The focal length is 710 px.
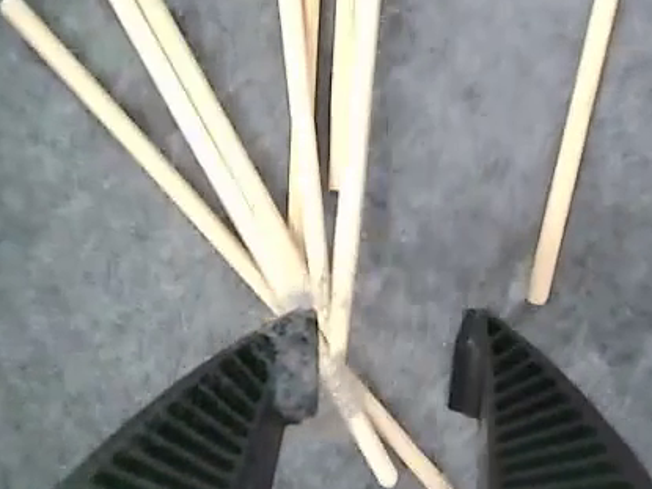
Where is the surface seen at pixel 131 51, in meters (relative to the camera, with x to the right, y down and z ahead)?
(-0.048, -0.047, 0.176)

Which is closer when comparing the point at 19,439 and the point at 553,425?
the point at 553,425

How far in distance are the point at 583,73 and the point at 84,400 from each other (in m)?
0.154

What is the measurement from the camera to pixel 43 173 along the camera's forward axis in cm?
18.3

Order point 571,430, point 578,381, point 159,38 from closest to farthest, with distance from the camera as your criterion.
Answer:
1. point 571,430
2. point 159,38
3. point 578,381

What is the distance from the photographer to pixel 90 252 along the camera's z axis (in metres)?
0.186

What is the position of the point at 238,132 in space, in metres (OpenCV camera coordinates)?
(-0.022, -0.028, 0.179)

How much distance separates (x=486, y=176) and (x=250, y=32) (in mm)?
70

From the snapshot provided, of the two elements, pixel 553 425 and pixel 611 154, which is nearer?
pixel 553 425

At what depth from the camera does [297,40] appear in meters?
0.169

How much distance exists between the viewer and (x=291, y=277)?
0.589 feet

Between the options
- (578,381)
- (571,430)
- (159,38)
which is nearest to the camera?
(571,430)

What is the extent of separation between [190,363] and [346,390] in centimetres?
4.2

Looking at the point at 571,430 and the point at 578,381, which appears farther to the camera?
the point at 578,381

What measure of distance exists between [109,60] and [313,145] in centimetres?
5.4

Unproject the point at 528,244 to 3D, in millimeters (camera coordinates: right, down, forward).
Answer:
(54, 0, 184)

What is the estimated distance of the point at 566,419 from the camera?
0.100 m

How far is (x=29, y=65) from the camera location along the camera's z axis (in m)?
0.177

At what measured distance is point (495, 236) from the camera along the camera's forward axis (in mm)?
184

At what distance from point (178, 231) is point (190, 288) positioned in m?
0.015

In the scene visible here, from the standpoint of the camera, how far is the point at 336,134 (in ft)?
0.580

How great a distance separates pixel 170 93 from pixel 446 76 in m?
0.068

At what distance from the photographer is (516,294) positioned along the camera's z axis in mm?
187
